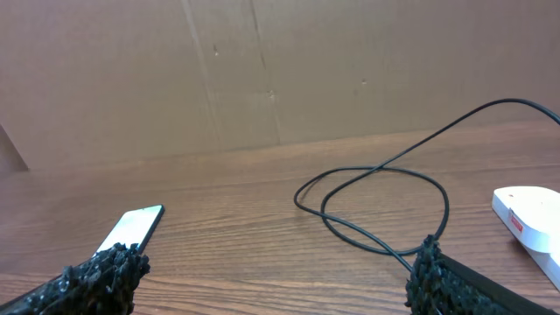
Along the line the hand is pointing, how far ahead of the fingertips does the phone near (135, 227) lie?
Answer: 29.3 cm
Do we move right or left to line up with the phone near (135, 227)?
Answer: left
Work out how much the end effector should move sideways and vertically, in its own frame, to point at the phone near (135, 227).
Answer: 23.1 cm to the left, then 22.1 cm down
